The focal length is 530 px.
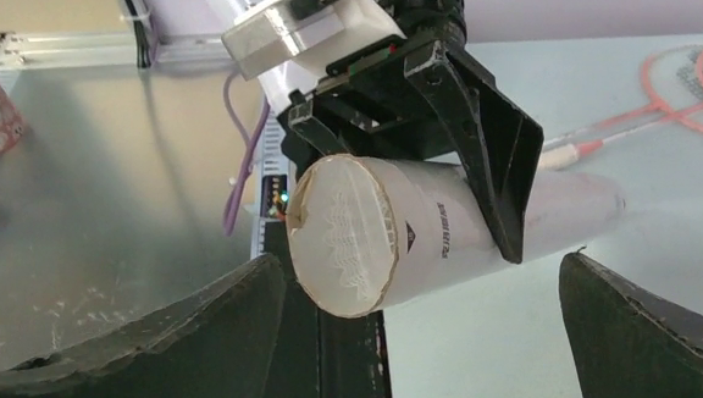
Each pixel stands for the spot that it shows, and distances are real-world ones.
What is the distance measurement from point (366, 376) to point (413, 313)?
3.14 inches

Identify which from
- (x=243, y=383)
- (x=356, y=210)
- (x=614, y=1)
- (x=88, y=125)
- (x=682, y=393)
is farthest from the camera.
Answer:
(x=614, y=1)

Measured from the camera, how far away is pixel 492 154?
0.275 meters

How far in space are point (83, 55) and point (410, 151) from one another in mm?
672

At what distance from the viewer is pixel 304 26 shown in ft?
0.752

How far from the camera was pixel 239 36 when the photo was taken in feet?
0.788

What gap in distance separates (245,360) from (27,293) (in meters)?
0.553

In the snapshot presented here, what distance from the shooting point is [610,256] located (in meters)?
0.557

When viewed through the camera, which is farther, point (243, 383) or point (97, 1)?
point (97, 1)

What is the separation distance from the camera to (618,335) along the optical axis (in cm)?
9.5

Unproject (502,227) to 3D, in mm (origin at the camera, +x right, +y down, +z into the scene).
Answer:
(79, 15, 269)

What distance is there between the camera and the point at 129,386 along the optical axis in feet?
0.250

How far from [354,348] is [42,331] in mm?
304

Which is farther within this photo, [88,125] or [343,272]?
[88,125]

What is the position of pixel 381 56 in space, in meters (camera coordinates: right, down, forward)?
(0.015, -0.069, 0.257)

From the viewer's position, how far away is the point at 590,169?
0.634 m

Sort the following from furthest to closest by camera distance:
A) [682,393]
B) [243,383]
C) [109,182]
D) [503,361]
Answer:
1. [109,182]
2. [503,361]
3. [243,383]
4. [682,393]

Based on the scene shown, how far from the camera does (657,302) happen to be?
3.65 inches

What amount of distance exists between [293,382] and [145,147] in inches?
14.67

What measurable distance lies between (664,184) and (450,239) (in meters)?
0.510

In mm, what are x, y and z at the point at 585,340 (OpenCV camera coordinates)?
(55, 33, 116)

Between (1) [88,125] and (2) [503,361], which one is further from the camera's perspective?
(1) [88,125]

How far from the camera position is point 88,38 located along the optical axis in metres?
0.843
